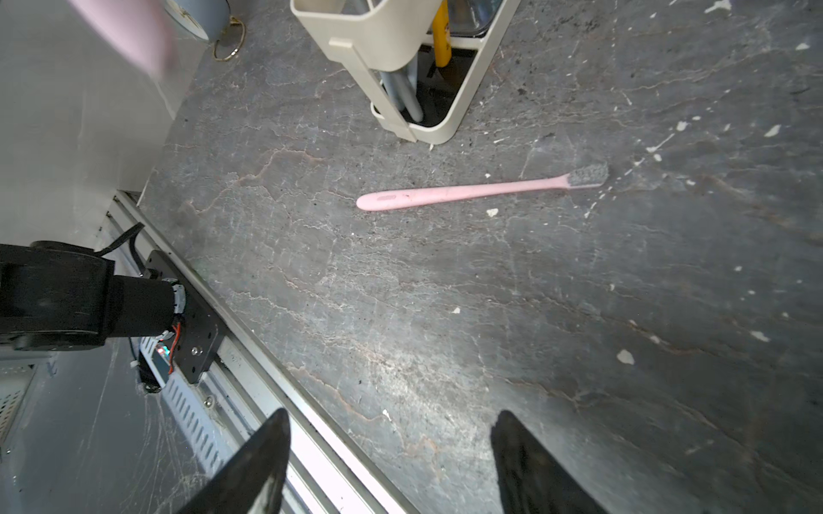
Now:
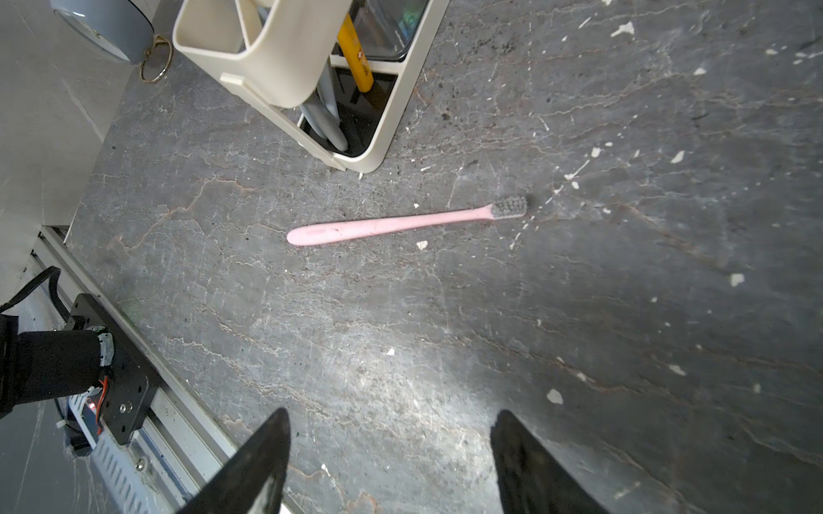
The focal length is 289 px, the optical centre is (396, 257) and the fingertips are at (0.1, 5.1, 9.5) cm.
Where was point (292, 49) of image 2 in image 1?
[406, 10]
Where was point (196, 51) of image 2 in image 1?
[314, 15]
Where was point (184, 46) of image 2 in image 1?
[302, 11]
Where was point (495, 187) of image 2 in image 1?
[571, 158]
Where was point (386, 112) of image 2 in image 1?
[464, 85]
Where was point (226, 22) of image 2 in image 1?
out of view
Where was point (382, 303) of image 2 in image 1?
[449, 265]
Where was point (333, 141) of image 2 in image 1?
[411, 111]
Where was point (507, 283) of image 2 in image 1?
[580, 249]
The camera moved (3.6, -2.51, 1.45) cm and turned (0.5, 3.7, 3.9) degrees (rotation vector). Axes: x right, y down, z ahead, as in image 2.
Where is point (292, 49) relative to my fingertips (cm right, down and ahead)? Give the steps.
Same point in image 1: (406, 10)
Lens distortion: small
With the camera's turn undone = (406, 10) rotated by (-0.5, -3.7, -3.9) degrees = (371, 14)
Disparity in x = 371 - 292 = 79 px
Pixels from centre = 371 - 396 = -25 px
Depth = (focal length × move right - pixels from centre × move ahead) / disparity = (289 × 3.6 - (-25) × 1.45) / 79 = (1040.4 - (-36.25)) / 79 = 1076.65 / 79 = 13.6 cm
Right of the camera ≈ -4.9 cm
Down from the camera ≈ -9.1 cm
From the fingertips = (right, down, depth) - fingertips = (-4.9, -9.1, 13.6) - (0.1, 5.1, 9.5) = (-5.0, -14.2, 4.1) cm
If I closed now, would that point be between the fingertips? no
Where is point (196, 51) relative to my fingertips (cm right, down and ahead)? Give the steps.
Same point in image 1: (314, 15)
Lens distortion: small
With the camera's turn undone = (314, 15) rotated by (-0.5, -3.7, -3.9) degrees = (278, 21)
Disparity in x = 278 - 196 = 82 px
Pixels from centre = 278 - 396 = -118 px
Depth = (focal length × move right - pixels from centre × move ahead) / disparity = (289 × 3.6 - (-118) × 1.45) / 82 = (1040.4 - (-171.1)) / 82 = 1211.5 / 82 = 14.8 cm
Right of the camera ≈ -10.2 cm
Down from the camera ≈ -9.9 cm
From the fingertips = (right, down, depth) - fingertips = (-10.2, -9.9, 14.8) - (0.1, 5.1, 9.5) = (-10.3, -15.0, 5.3) cm
If I closed now, would that point be between the fingertips? no
